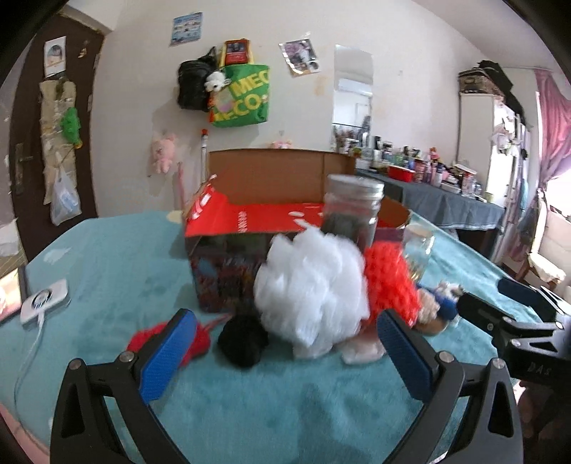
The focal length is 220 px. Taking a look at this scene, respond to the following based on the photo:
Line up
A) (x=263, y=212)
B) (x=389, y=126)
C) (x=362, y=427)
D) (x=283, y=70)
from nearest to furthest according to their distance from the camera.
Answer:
1. (x=362, y=427)
2. (x=263, y=212)
3. (x=283, y=70)
4. (x=389, y=126)

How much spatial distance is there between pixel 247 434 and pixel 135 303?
0.184m

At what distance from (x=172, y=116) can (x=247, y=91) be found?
0.530m

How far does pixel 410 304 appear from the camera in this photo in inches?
5.88

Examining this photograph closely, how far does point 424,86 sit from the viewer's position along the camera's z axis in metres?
1.164

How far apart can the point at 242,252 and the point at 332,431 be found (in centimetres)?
15.8

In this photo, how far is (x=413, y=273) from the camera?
0.771 ft

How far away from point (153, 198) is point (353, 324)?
5.084ft

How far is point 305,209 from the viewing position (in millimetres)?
519

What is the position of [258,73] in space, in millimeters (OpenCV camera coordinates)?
(-146, -958, 919)

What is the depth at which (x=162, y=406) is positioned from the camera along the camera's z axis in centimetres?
10.6

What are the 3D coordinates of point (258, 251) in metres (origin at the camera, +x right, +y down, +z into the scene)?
(-0.024, 0.003, 0.188)

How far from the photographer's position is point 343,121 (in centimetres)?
127.7

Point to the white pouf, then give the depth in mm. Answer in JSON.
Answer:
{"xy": [311, 286], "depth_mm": 141}

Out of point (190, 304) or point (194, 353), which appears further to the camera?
point (190, 304)

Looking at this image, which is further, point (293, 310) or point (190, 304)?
point (190, 304)

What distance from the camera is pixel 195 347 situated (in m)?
0.147

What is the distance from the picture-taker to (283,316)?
14.0cm
